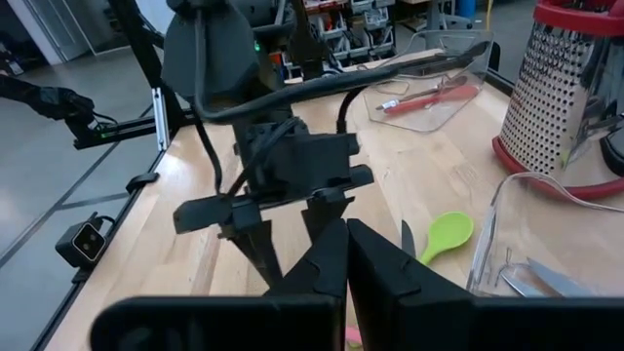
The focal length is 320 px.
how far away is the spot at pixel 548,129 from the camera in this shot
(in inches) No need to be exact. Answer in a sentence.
Looking through the camera, the spot at pixel 548,129 is about 14 inches away.
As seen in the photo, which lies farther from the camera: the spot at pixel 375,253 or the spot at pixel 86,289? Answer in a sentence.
As for the spot at pixel 375,253 and the spot at pixel 86,289, the farther away is the spot at pixel 86,289.
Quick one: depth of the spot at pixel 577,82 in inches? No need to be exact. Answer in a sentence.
In this image, the depth of the spot at pixel 577,82 is roughly 12 inches.
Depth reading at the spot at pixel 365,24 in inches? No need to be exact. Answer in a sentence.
The depth of the spot at pixel 365,24 is 92 inches.
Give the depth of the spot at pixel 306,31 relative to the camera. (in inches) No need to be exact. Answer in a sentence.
The depth of the spot at pixel 306,31 is 26 inches.
